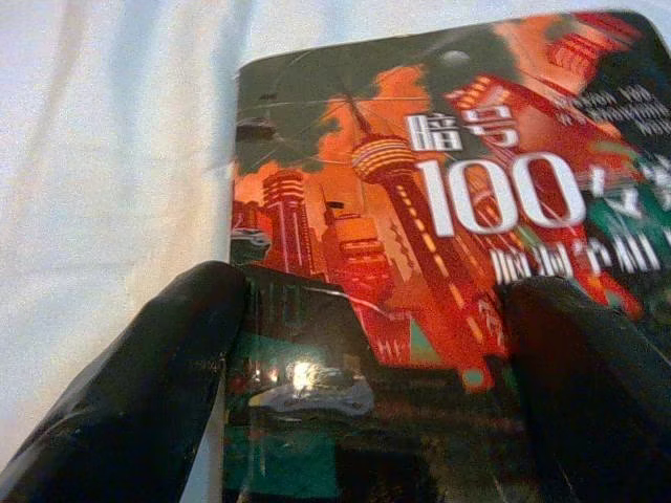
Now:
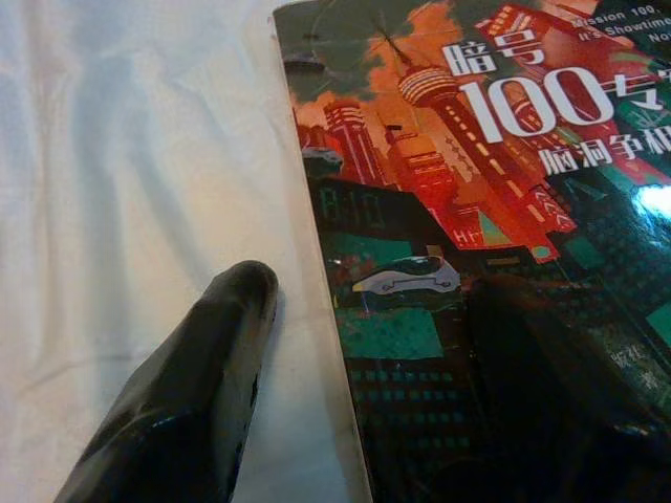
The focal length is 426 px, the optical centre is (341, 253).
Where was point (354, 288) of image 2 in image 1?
moved
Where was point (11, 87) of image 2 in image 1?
out of view
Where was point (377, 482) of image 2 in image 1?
out of view
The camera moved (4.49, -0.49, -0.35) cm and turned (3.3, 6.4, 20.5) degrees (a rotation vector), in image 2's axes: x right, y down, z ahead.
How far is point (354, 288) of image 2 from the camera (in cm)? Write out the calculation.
In image 1: it moved, so can't triangulate
Depth ~ 10.7 cm
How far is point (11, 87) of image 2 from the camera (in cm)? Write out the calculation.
In image 1: out of view, so can't triangulate
Depth ~ 15.6 cm
